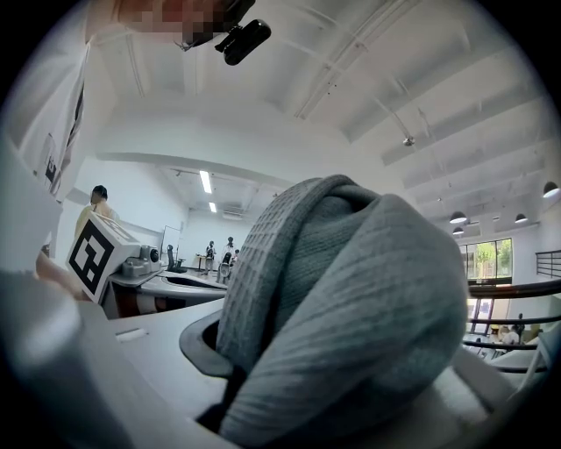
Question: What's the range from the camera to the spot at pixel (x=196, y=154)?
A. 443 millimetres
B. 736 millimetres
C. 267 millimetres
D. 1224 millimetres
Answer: D

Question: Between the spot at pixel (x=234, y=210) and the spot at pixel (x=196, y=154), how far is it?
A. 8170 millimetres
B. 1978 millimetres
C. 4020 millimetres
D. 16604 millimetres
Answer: C

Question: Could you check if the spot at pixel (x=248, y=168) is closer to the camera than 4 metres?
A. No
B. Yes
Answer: B

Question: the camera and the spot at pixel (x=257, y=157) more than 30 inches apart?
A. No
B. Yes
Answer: B

